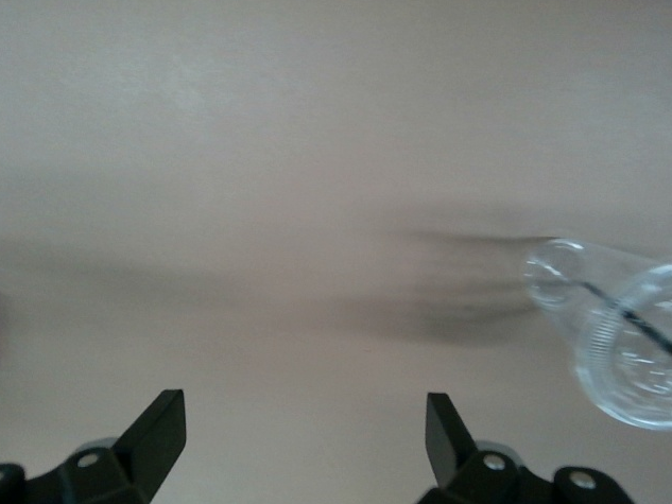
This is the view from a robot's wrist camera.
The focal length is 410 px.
<question>Need depth of pixel x=326, y=410 from the camera.</question>
<answer>405 millimetres</answer>
<question>From where this photo was taken, how far away is pixel x=402, y=131?</question>
<answer>331 millimetres</answer>
<question>Give me the range from the camera to pixel x=567, y=150.</question>
<answer>327 millimetres</answer>
<question>Guess how far pixel x=49, y=18 is from the lens.</question>
<answer>325 millimetres</answer>
